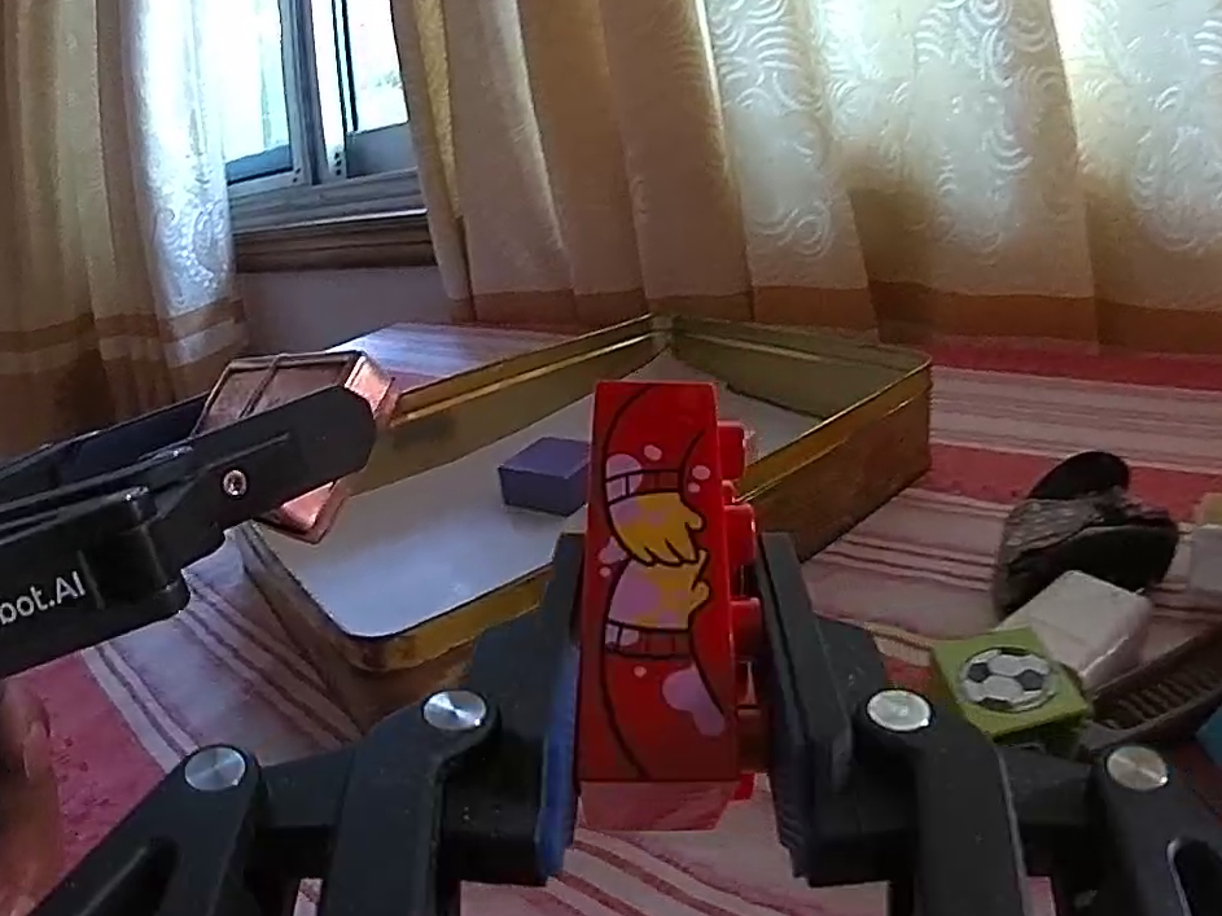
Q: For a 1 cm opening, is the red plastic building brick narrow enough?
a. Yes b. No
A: b
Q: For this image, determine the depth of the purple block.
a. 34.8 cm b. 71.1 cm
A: a
